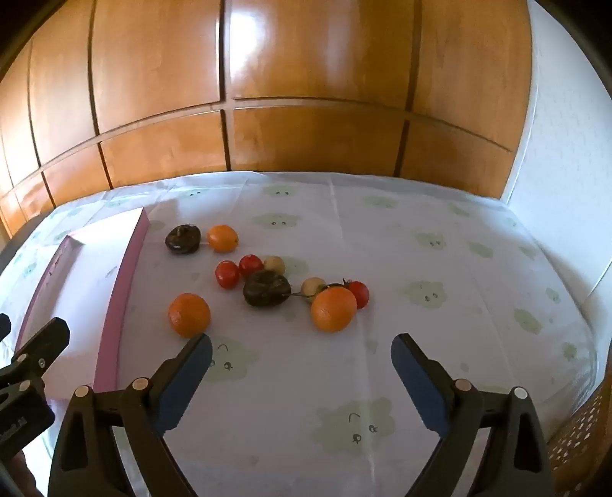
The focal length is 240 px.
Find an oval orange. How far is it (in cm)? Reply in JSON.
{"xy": [222, 237], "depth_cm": 26.7}
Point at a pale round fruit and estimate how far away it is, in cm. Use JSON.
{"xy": [313, 285], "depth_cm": 22.7}
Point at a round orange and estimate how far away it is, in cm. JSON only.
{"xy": [187, 311], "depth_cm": 18.2}
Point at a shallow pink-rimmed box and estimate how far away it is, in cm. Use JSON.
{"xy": [98, 263], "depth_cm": 25.1}
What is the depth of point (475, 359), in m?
0.183
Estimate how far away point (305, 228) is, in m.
0.325
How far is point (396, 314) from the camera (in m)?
0.227
